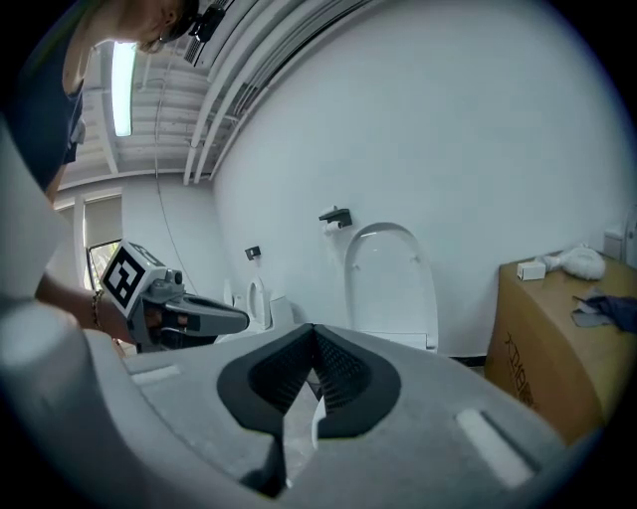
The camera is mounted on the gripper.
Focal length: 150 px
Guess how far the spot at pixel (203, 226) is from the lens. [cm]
~218.6 cm
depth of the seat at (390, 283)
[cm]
~59.4 cm
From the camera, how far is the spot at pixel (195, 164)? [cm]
~177.4 cm
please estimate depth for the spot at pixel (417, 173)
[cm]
~60.2 cm
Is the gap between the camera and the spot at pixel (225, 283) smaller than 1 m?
no
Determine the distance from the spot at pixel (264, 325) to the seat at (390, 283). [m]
~1.024 m
